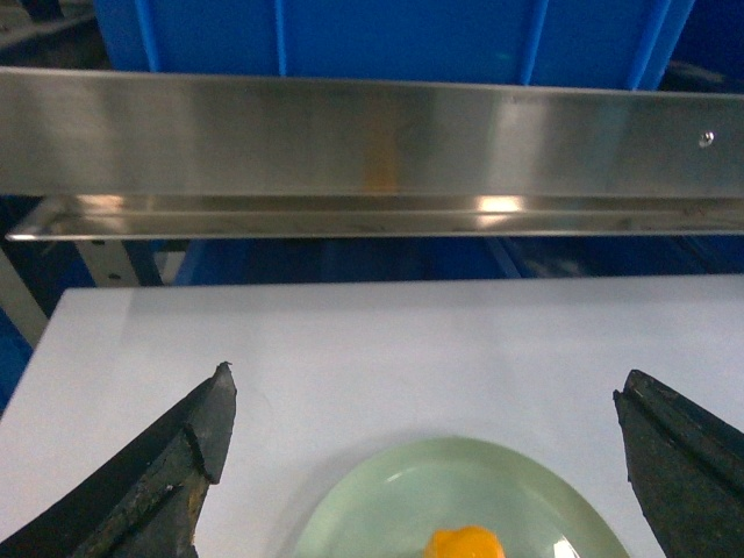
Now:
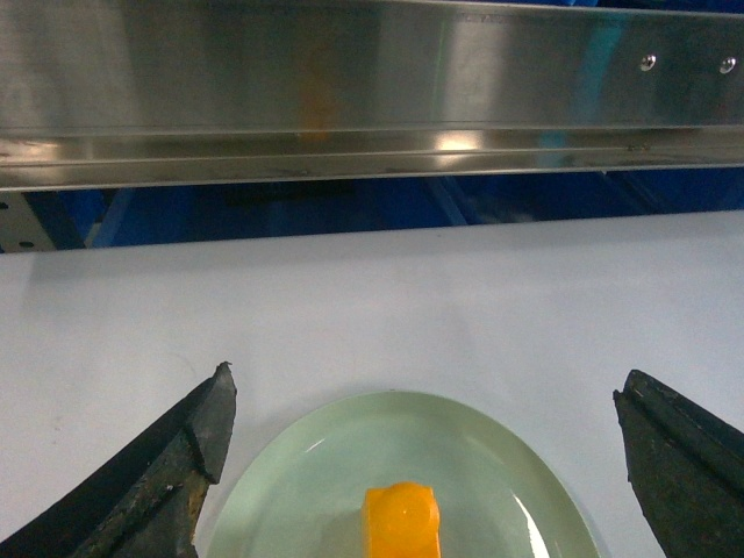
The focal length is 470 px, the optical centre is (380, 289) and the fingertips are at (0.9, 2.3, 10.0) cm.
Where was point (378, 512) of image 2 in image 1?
[445, 553]
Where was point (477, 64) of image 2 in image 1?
[532, 139]
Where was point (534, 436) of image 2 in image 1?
[587, 487]
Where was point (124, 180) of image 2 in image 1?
[199, 231]
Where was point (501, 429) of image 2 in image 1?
[556, 479]
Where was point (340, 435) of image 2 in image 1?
[403, 477]
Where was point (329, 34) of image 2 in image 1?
[387, 114]
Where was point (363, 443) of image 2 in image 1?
[426, 487]
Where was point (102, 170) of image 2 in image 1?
[179, 222]
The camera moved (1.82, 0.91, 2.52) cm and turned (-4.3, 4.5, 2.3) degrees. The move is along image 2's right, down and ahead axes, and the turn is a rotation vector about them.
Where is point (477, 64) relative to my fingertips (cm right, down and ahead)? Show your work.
In image 1: (532, 139)
Lens distortion: small
Corrected for the turn = (532, 139) rotated by (4.3, -4.5, -2.3) degrees = (489, 98)
Disparity in y = 98 - 64 = 34 px
Pixels from centre = 98 - 289 = -191 px
Depth = (focal length * move down - pixels from centre * move ahead) / disparity = (470 * 0.91 - (-191) * 2.52) / 34 = (427.7 - (-481.32)) / 34 = 909.02 / 34 = 26.7 cm
Right of the camera: about 5.6 cm
Down from the camera: about -13.0 cm
Offset = (right, down, depth) - fingertips = (5.6, -13.0, 26.7) - (0.9, 2.3, 10.0) = (4.7, -15.3, 16.7) cm
Is that point where the fingertips would close? no
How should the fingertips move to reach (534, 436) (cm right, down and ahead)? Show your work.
In image 1: (587, 487)
Lens distortion: small, but the point shifts too little to triangulate reliably
Depth by eye: about 28.1 cm
Right of the camera = (x - centre x) * depth / focal length = (534 - 380) * 28.1 / 470 = 9.2 cm
Down from the camera = (y - centre y) * depth / focal length = (436 - 289) * 28.1 / 470 = 8.8 cm
Offset = (right, down, depth) - fingertips = (9.2, 8.8, 28.1) - (0.9, 2.3, 10.0) = (8.3, 6.5, 18.1) cm
Is that point where the fingertips would close? no
